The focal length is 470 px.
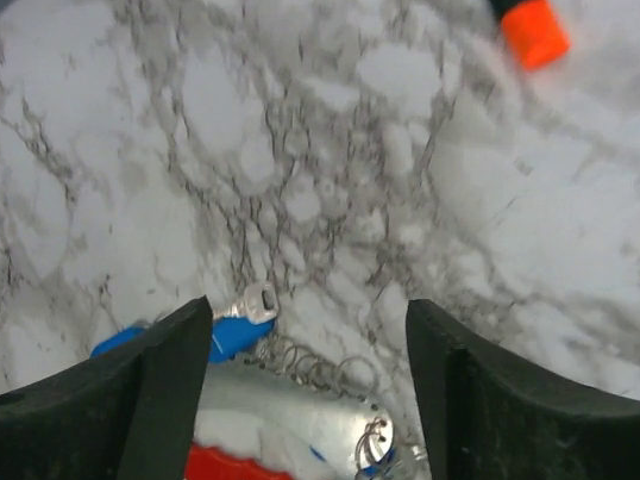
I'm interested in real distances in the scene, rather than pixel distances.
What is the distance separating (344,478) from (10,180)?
321 mm

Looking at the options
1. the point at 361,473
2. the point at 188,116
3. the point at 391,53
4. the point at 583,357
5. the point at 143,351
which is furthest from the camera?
the point at 188,116

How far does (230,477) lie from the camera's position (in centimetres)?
27.2

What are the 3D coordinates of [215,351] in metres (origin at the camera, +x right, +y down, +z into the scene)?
(-0.061, 0.066, 0.274)

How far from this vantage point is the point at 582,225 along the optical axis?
247mm

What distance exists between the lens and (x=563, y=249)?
247 millimetres

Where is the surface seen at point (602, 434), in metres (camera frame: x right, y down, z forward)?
(0.028, 0.019, 0.046)

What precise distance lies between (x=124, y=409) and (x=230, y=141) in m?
0.248

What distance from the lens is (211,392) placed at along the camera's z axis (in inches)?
11.34

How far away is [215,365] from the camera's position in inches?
11.41

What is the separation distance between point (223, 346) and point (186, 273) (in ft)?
0.193

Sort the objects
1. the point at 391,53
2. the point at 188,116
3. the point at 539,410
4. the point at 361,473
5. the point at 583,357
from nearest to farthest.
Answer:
the point at 539,410, the point at 583,357, the point at 361,473, the point at 391,53, the point at 188,116

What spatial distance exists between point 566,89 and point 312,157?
15.1cm

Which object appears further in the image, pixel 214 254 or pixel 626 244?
pixel 214 254

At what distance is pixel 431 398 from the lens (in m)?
0.118

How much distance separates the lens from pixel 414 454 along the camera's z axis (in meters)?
0.252

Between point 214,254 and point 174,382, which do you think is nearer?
point 174,382

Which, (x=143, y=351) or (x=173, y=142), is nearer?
(x=143, y=351)

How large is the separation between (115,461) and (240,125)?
0.257m

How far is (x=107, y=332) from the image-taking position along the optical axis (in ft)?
1.029

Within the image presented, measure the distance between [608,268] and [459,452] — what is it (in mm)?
194

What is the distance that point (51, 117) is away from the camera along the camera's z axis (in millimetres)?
354

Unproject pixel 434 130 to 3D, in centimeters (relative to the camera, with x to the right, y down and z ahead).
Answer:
(6.8, -6.4, 27.6)
